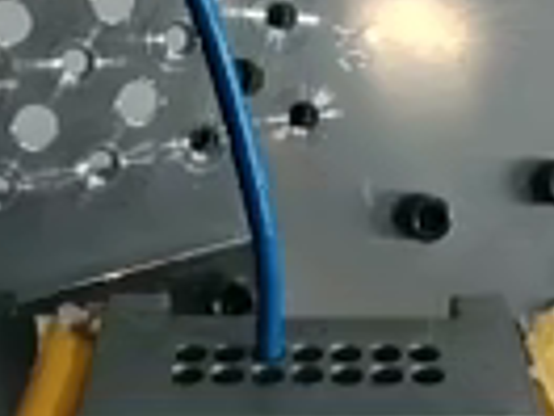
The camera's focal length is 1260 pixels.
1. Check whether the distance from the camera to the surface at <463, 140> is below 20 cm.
No
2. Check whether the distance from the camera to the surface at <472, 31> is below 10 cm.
No
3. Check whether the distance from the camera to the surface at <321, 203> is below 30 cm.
Yes
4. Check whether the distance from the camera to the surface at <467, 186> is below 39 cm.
Yes
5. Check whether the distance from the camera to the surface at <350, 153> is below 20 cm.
No
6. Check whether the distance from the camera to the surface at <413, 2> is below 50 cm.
Yes
